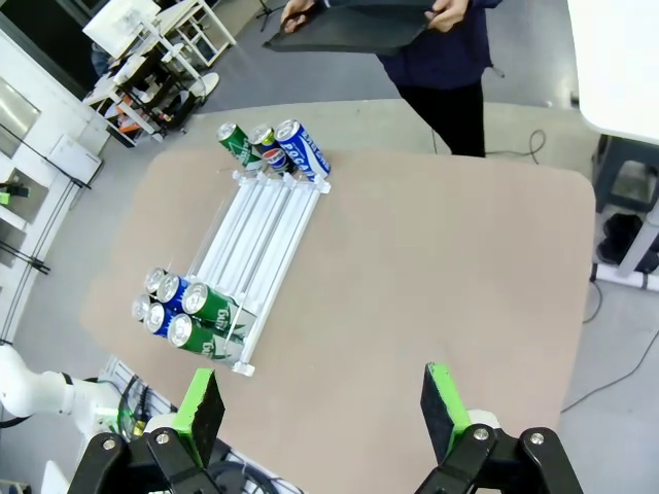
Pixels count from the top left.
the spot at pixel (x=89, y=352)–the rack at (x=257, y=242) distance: 239.7 cm
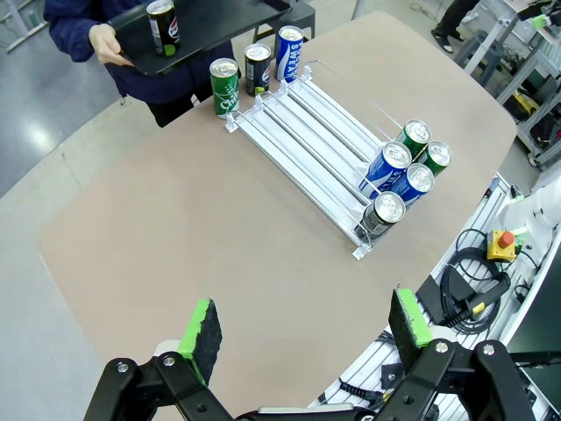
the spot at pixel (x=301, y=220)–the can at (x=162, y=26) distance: 45.9 cm
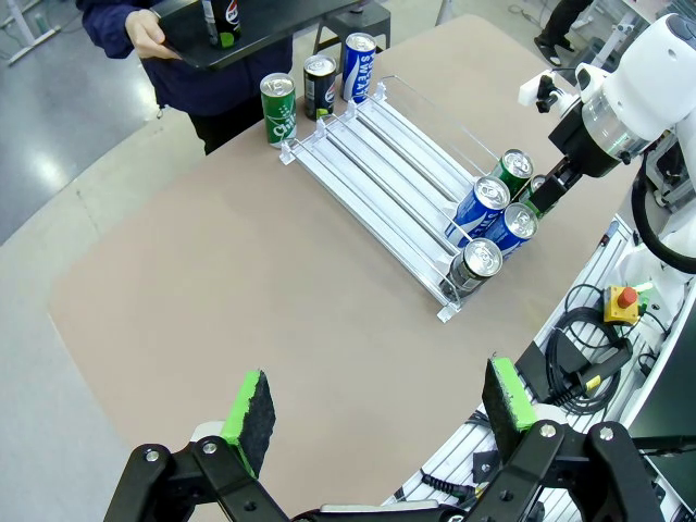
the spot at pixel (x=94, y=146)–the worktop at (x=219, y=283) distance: 165.3 cm
